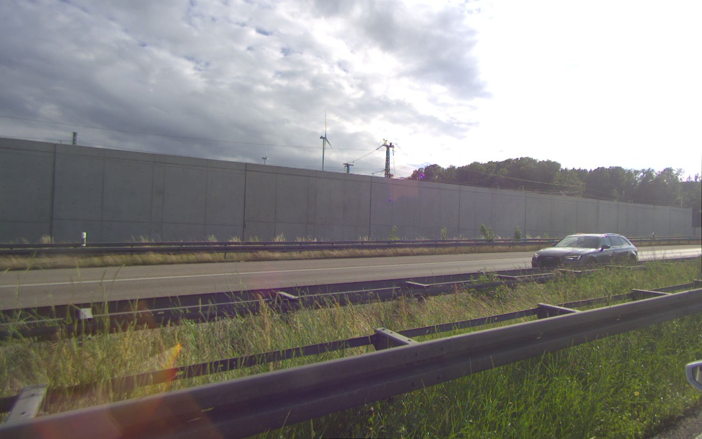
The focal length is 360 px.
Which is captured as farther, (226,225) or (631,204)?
(631,204)

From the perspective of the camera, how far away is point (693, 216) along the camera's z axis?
5089 centimetres

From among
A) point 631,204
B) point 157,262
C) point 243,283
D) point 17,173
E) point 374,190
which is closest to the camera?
point 243,283

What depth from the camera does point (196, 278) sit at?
34.9 feet

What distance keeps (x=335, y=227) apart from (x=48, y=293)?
2047 cm

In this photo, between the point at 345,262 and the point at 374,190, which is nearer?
the point at 345,262

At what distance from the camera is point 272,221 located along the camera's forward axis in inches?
990

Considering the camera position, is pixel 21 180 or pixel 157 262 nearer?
pixel 157 262

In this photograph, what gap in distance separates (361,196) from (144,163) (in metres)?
15.0

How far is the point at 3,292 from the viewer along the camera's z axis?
26.7 feet

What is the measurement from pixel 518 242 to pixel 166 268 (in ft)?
87.1

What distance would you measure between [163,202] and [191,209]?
1.58 m

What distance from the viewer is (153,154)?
21440mm

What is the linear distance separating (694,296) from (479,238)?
25632 mm

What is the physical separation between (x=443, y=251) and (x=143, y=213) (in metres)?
18.8

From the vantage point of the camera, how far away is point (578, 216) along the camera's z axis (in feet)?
147

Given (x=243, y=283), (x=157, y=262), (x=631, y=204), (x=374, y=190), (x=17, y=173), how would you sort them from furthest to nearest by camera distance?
(x=631, y=204)
(x=374, y=190)
(x=17, y=173)
(x=157, y=262)
(x=243, y=283)

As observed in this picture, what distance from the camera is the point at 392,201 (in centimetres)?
3025

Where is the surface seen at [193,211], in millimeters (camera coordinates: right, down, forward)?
(-10008, -652, 22576)

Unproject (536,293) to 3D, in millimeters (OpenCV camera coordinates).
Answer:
(3034, 1129, 5960)

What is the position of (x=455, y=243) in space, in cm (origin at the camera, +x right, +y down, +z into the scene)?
(748, 152, 2638)

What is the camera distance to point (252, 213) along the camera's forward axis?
24.4m

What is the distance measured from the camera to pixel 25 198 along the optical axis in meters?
18.5
